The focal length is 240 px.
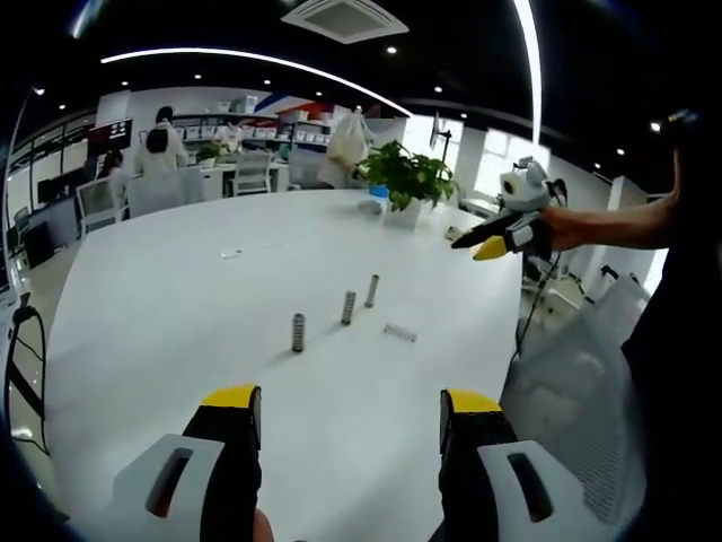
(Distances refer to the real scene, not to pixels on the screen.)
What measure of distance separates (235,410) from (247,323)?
0.892ft

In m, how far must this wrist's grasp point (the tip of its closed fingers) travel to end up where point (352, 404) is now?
0.152

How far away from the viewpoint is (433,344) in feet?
1.157

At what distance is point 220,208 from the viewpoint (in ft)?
2.674

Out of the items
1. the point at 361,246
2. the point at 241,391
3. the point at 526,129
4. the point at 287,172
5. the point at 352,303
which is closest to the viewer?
the point at 241,391

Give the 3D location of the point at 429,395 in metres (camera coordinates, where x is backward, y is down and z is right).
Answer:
(-0.267, 0.145, 0.094)

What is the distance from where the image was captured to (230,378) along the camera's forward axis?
238 mm

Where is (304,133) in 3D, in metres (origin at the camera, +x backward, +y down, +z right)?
(-4.921, -3.569, -1.234)

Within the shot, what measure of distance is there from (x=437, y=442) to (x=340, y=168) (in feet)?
5.530

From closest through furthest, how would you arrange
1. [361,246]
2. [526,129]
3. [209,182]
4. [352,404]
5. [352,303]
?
1. [352,404]
2. [352,303]
3. [361,246]
4. [209,182]
5. [526,129]

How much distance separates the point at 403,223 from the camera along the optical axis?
0.932m

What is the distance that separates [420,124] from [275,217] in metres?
5.967

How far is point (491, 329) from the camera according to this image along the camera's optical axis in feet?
1.353

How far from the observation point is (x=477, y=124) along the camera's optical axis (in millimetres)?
4221

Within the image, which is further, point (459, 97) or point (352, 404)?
point (459, 97)

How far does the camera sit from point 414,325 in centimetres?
39.0

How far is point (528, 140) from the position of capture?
3.515 metres

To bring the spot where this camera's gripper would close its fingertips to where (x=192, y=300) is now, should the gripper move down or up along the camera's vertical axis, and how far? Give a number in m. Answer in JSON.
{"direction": "up", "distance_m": 0.025}

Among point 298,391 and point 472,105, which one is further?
point 472,105

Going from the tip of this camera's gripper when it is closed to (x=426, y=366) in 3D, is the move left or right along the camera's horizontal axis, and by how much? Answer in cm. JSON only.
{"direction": "right", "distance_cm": 9.8}

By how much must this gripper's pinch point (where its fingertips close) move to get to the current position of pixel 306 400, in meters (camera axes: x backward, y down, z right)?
(-0.123, 0.074, -0.058)

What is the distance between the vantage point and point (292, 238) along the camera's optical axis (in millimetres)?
631

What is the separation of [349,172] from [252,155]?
1814 millimetres

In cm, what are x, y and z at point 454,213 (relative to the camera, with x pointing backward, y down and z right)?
(-157.6, -48.4, 71.8)

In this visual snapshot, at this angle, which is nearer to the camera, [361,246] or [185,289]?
[185,289]

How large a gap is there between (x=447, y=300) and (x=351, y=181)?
1.382 metres

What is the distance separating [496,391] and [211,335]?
41.8 cm
